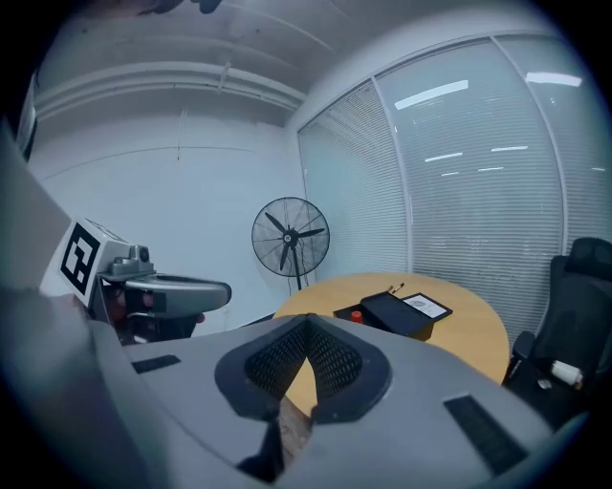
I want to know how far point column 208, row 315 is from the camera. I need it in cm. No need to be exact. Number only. 126
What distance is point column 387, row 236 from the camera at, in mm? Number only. 1054
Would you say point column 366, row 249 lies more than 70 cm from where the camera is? Yes
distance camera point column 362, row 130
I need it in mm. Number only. 1019
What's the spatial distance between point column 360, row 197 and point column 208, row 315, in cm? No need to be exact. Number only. 190
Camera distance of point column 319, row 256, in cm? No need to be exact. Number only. 138
